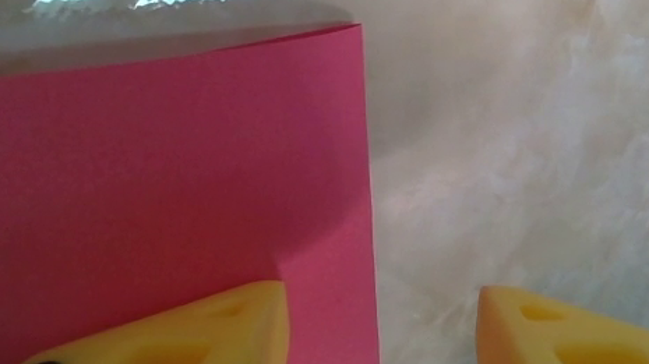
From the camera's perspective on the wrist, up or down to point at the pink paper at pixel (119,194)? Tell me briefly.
That's a move up.
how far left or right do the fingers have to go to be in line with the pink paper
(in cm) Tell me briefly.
I'd say 3.7 centimetres to the left.
